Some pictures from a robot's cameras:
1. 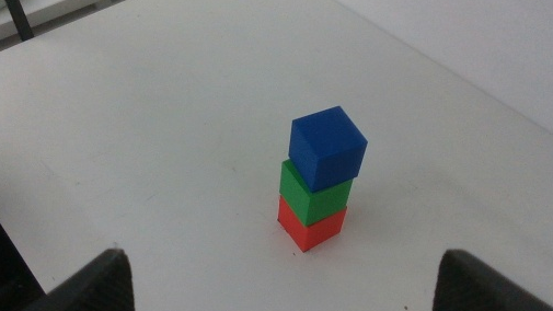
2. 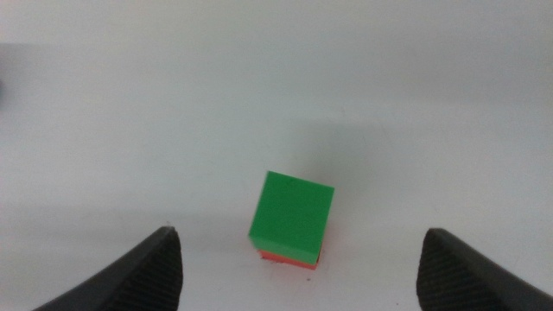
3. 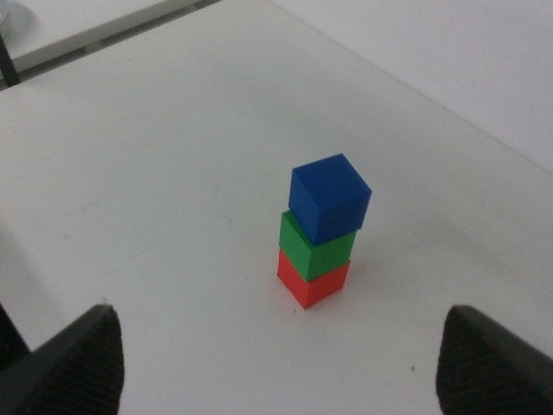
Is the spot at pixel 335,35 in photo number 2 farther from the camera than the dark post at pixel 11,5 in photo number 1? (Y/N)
N
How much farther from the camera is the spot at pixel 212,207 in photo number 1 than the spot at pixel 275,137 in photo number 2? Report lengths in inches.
6.0 inches
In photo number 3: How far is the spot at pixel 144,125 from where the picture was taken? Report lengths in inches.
26.7 inches
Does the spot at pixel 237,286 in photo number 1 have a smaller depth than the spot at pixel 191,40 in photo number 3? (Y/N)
Y
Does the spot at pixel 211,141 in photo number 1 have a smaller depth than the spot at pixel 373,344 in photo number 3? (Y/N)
N
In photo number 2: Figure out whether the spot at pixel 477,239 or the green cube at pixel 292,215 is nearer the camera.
the green cube at pixel 292,215
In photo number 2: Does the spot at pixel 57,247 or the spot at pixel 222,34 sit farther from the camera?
the spot at pixel 222,34
